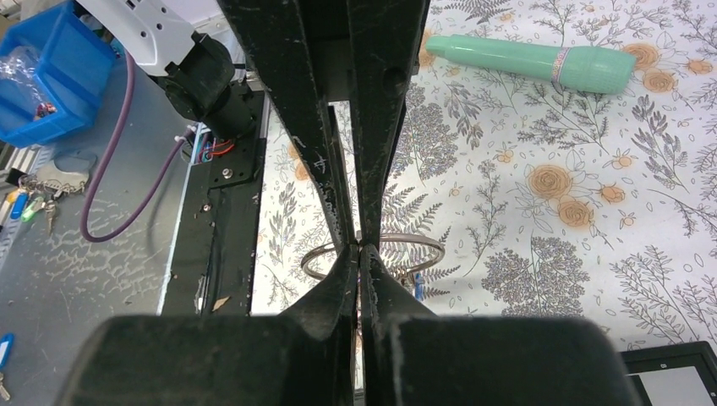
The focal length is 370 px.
Input: Along the approach direction, how far must the gripper still advance to reach the floral cloth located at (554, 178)? Reply in plain English.
Output: It's 17.7 centimeters.
Input: Is the floral cloth rightward of where the gripper currently is?
Output: yes
